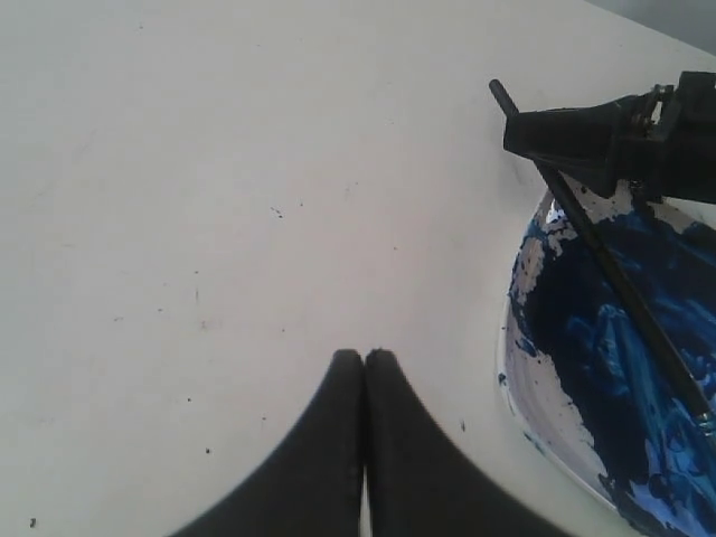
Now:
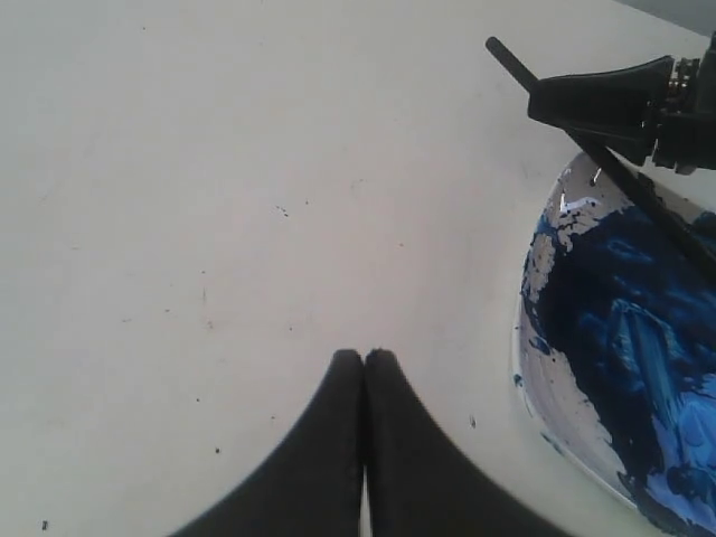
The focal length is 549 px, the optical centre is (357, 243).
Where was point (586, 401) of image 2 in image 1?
[570, 403]
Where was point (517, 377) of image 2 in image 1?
[501, 376]
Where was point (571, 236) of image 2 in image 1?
[561, 241]
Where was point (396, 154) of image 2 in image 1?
[390, 159]
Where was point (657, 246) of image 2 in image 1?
[646, 253]
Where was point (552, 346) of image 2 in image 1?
[538, 348]
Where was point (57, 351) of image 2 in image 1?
[51, 346]
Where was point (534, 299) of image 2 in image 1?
[521, 301]
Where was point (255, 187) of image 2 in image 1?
[250, 188]
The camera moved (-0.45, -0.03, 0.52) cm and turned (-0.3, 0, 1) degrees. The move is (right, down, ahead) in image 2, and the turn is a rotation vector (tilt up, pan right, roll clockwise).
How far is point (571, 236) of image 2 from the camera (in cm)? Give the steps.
Same point in image 1: (561, 241)
Lens distortion: small
Without the rotation = (561, 241) rotated by (0.3, 0, -1) degrees = (561, 235)
Disparity in x = 561 - 571 = -10 px
Pixels from centre = 561 - 357 = 204 px
Depth = (focal length * move right - pixels from centre * move ahead) / disparity = (549 * (-0.45) - 204 * 0.52) / (-10) = (-247.05 - 106.08) / (-10) = -353.13 / (-10) = 35.3 cm
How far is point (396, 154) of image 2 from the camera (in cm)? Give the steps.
Same point in image 1: (390, 159)
Lens distortion: small
Without the rotation = (390, 159) rotated by (0.3, 0, -1) degrees = (389, 155)
Disparity in x = 389 - 396 = -7 px, too small to triangulate
Depth by eye: about 36.1 cm
